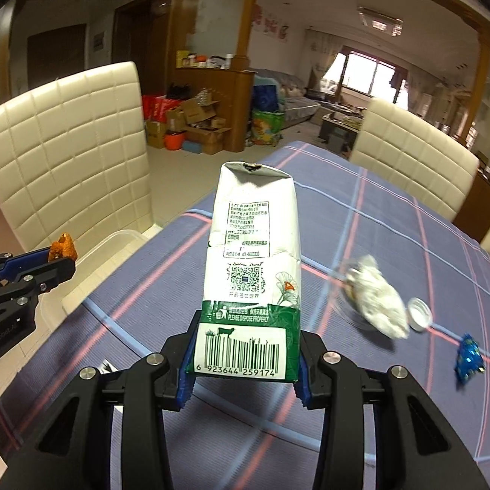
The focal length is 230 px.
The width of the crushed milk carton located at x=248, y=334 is 3.8 cm.
